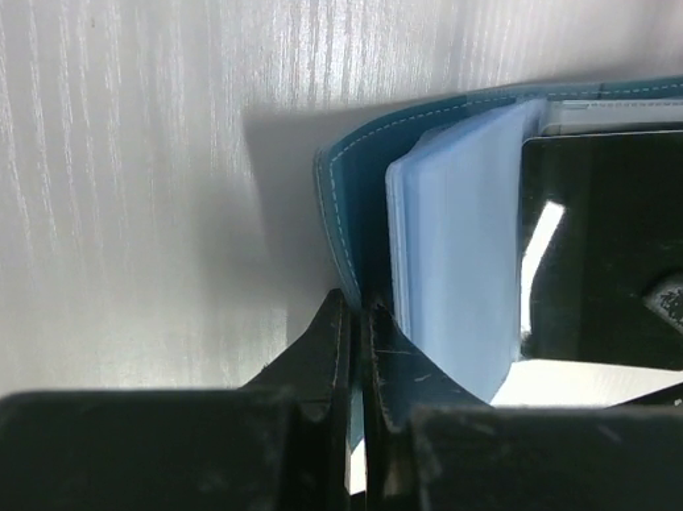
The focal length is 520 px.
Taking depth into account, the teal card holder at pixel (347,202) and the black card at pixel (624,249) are 94 mm apart.
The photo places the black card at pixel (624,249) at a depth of 155 mm.
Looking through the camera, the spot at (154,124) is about 111 mm away.
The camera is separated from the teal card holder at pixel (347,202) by 119 mm.
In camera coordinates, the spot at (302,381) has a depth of 84 mm.
